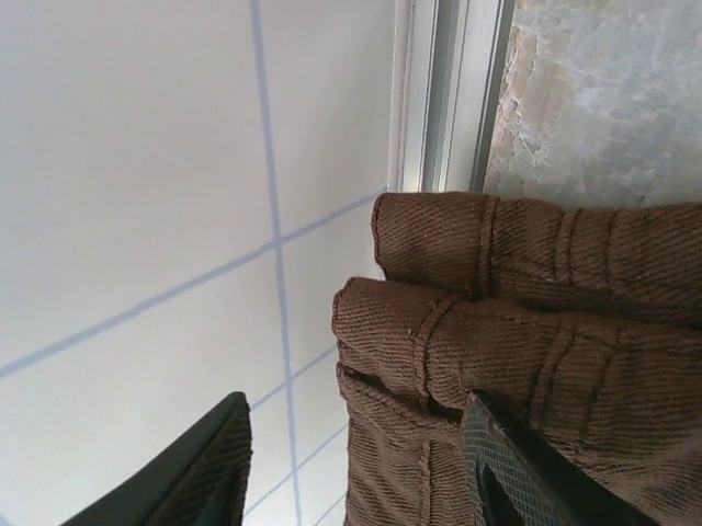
When you look at this picture and think about how far things are from the camera, which would you say is nearer, the spot at pixel [465, 125] or the spot at pixel [92, 201]?
the spot at pixel [92, 201]

need distance the spot at pixel [106, 27] to the spot at pixel [295, 186]
Measure in cm.
~7.3 cm

hey which is further back, the spot at pixel [320, 292] or the spot at pixel [106, 27]
the spot at pixel [320, 292]

Let me know the depth of the spot at pixel [295, 186]. Measure in cm.
~15.3 cm

How far into the scene is the spot at pixel [237, 299], counting from the camera? Measure in cm.
~15.3 cm

depth of the spot at pixel [306, 78]
Measure in cm.
~13.9 cm

How long would a straight line from the spot at pixel [320, 292] to the spot at pixel [465, 125] be? Measure in cm.
~9.0 cm

